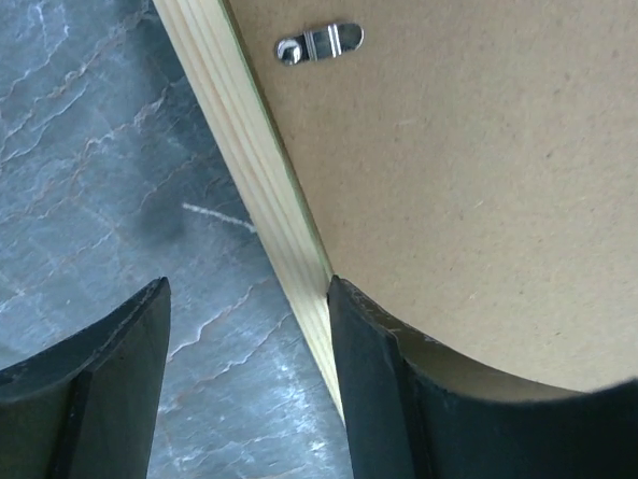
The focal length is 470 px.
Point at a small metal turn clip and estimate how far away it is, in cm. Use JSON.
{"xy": [320, 44], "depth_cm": 12.6}
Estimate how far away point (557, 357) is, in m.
0.18
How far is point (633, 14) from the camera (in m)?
0.12
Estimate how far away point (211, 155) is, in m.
0.15
